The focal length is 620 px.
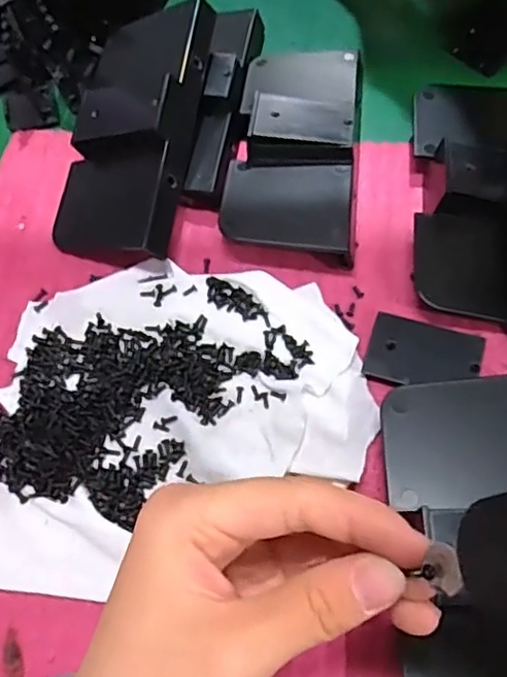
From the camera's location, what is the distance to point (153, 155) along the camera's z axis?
343 mm

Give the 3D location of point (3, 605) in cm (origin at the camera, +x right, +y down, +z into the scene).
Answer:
(-11.0, 11.8, 27.7)

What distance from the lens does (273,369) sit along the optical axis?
1.027ft

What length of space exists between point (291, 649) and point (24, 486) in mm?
167

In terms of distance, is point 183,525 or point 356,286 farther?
point 356,286

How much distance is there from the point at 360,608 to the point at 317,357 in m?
0.148

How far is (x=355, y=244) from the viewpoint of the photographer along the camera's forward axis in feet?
1.134

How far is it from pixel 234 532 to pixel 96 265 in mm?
208

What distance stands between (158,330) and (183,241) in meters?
0.058

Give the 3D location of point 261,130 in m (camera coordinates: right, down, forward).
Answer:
(0.004, -0.116, 0.351)

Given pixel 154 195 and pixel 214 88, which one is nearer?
pixel 154 195

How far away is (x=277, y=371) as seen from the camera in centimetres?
31.3

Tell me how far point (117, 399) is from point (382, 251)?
16.2 cm

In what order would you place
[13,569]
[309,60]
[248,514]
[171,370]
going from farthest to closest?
[309,60] → [171,370] → [13,569] → [248,514]

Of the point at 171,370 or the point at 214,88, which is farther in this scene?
the point at 214,88

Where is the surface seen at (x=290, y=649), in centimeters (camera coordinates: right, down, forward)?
(1.1, 9.1, 18.0)

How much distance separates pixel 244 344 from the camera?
0.321 meters

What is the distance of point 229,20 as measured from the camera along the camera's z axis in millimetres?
420

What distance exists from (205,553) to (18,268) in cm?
23.1

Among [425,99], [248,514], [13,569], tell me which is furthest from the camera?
[425,99]

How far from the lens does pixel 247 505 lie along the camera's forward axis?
19.1cm

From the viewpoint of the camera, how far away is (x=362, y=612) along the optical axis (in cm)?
18.4

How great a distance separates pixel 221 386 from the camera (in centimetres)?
31.0
